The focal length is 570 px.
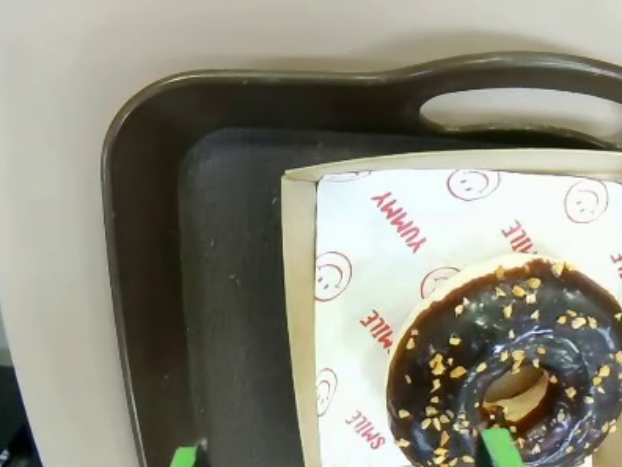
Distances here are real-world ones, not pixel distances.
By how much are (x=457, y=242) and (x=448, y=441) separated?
0.232ft

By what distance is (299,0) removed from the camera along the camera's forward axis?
0.183 meters

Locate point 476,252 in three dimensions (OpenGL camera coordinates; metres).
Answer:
(0.058, -0.006, -0.192)

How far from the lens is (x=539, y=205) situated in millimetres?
185

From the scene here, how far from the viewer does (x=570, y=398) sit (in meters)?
0.181

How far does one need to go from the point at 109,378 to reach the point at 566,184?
200mm

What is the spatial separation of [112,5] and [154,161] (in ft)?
0.199

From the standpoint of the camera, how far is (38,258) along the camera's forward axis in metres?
0.217

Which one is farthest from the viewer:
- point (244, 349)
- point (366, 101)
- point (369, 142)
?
point (244, 349)

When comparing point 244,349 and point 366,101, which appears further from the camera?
point 244,349

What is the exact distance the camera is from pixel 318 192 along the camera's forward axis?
191 mm

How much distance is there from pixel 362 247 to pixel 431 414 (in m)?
0.063

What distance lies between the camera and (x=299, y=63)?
190 millimetres

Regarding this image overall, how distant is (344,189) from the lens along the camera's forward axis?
0.623 feet

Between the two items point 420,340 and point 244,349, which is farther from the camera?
point 244,349

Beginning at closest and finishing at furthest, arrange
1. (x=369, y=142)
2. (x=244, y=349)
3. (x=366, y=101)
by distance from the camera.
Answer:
(x=366, y=101) < (x=369, y=142) < (x=244, y=349)

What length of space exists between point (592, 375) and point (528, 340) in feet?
0.098

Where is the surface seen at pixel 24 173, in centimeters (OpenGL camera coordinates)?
(-11.4, 2.5, -20.7)

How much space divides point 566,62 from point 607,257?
8.0cm

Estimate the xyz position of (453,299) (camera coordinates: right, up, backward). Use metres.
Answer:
(0.048, -0.022, -0.188)

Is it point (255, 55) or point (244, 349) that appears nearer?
point (255, 55)

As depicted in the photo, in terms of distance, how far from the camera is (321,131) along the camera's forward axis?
0.193 metres

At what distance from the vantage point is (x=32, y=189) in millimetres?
208
